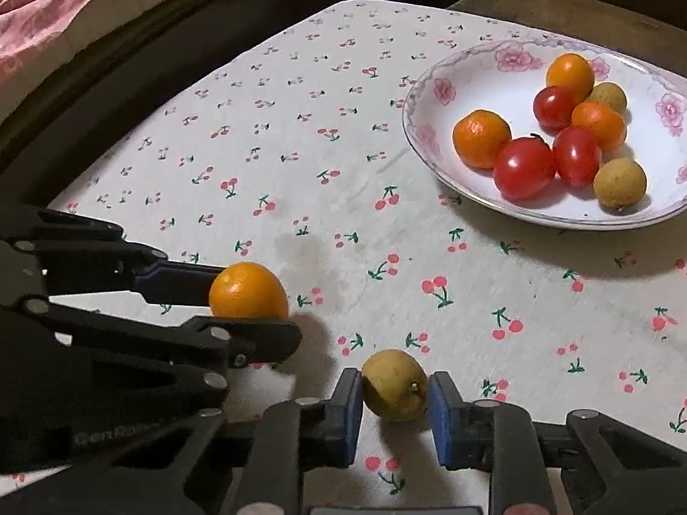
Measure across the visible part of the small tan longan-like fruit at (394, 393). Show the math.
True span ≈ 2.5 cm
Edges: (394, 348), (394, 422)
Apparent span = 422 − 348 = 74 px
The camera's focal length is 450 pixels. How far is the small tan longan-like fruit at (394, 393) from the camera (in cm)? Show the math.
Depth = focal length × true span ÷ apparent span = 450 × 2.5 ÷ 74 = 15.2 cm
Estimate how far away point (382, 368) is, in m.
0.142
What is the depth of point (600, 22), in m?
0.390
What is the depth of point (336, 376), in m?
0.200
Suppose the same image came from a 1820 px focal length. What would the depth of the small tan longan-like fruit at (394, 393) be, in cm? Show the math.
Depth = focal length × true span ÷ apparent span = 1820 × 2.5 ÷ 74 = 61.5 cm
